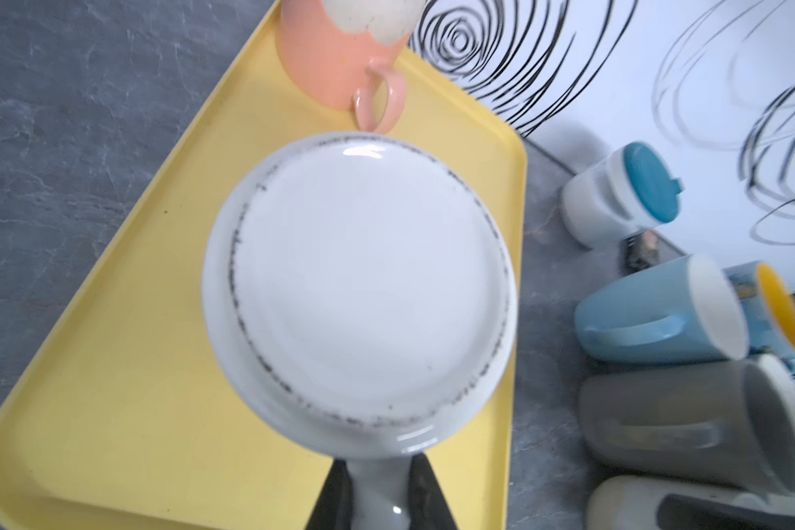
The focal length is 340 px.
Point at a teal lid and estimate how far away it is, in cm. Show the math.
Position in the image: (658, 188)
Edge pixels: (624, 148), (678, 213)
Span in pixels = √((678 - 624)² + (213 - 148)²) = 85 px
Physical span ≈ 8.5 cm
Distance from the camera = focal length · physical span / span in pixels = 340 · 8.5 / 85 = 34.0 cm
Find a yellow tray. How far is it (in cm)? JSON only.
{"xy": [130, 459], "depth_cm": 15.5}
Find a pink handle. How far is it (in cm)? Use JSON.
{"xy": [382, 71], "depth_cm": 23.8}
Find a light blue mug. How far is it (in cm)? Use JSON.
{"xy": [668, 316], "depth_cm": 24.9}
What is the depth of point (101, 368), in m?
0.16
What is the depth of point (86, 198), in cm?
17.8
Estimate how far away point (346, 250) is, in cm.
8.1
